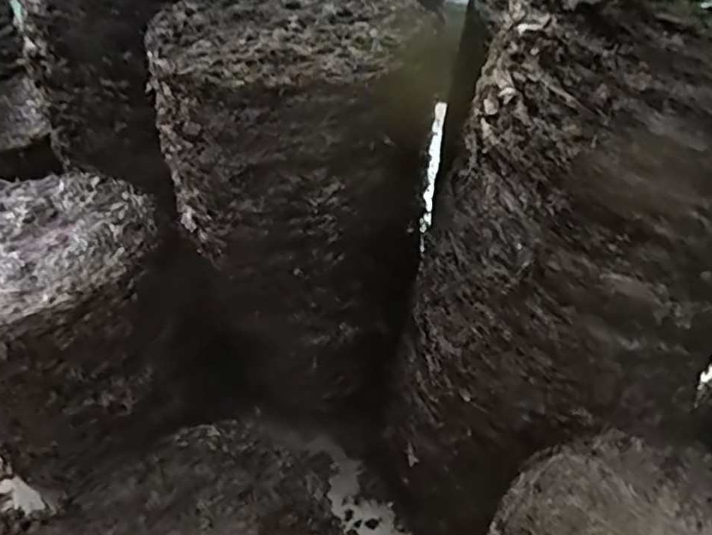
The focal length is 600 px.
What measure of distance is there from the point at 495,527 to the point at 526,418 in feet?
0.28

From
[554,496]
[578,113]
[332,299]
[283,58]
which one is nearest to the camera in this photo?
[578,113]

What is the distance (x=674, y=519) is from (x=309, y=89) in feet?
1.03

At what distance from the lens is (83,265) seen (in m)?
0.44

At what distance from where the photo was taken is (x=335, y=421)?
568 millimetres

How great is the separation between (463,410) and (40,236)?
0.36 meters

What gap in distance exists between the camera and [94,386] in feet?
1.46

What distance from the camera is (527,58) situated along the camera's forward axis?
0.946 ft

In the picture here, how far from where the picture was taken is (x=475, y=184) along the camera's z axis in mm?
346

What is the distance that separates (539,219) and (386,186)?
0.15m

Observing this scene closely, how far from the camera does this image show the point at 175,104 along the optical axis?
1.280 feet

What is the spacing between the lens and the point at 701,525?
31.8 centimetres

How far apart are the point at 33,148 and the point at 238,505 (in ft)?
1.84

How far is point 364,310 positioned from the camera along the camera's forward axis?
0.50 meters

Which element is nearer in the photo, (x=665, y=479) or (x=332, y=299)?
(x=665, y=479)

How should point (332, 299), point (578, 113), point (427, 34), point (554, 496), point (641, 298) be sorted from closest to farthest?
point (578, 113)
point (641, 298)
point (554, 496)
point (427, 34)
point (332, 299)

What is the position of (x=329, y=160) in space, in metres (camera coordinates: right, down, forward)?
(-0.017, -0.070, 0.389)

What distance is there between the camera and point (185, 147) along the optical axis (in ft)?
1.31

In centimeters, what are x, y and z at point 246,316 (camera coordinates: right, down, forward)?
(-9.4, 4.2, 51.8)

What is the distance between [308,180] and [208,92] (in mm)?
84

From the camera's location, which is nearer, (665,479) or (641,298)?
(641,298)

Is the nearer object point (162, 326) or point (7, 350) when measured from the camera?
point (7, 350)

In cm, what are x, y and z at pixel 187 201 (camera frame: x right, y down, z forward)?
(-12.6, -5.0, 44.7)
